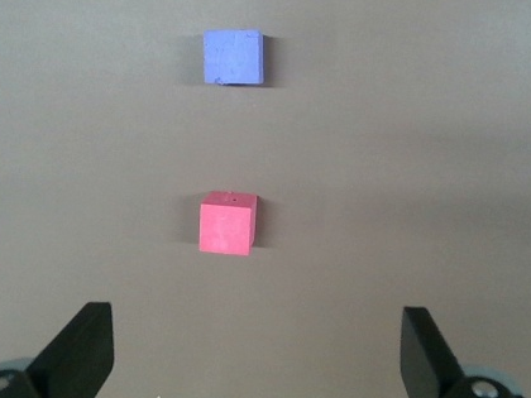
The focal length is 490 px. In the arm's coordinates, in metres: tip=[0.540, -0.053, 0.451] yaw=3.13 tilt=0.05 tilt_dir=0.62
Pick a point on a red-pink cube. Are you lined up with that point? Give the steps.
Red-pink cube: pixel (226, 212)
Where the gripper would land: (295, 155)
Error right in the image ≈ -0.080 m
Error up in the image ≈ -0.060 m
Image right, in the arm's axes = (cos(yaw), sin(yaw)) = (cos(3.13), sin(3.13)) = (-1.000, 0.012)
Image up, in the arm's axes = (-sin(yaw), cos(yaw)) = (-0.012, -1.000)
Move = error right × image right + error up × image up = -0.080 × (-1.000, 0.012) + (-0.060) × (-0.012, -1.000) = (0.081, 0.059) m
Target = tip + move = (0.540, -0.053) + (0.081, 0.059) = (0.621, 0.006) m
Length of the move = √(0.081² + 0.059²) = 0.100 m
Lined up (within 0.02 m)? 0.100 ≥ 0.02, so no
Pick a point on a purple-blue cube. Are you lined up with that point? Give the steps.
Purple-blue cube: pixel (231, 52)
Where the gripper would land: (295, 155)
Error right in the image ≈ -0.067 m
Error up in the image ≈ 0.124 m
Image right, in the arm's axes = (cos(yaw), sin(yaw)) = (cos(3.13), sin(3.13)) = (-1.000, 0.012)
Image up, in the arm's axes = (-sin(yaw), cos(yaw)) = (-0.012, -1.000)
Move = error right × image right + error up × image up = -0.067 × (-1.000, 0.012) + 0.124 × (-0.012, -1.000) = (0.066, -0.125) m
Target = tip + move = (0.540, -0.053) + (0.066, -0.125) = (0.606, -0.178) m
Length of the move = √(0.066² + (-0.125)²) = 0.141 m
Lined up (within 0.02 m)? 0.141 ≥ 0.02, so no
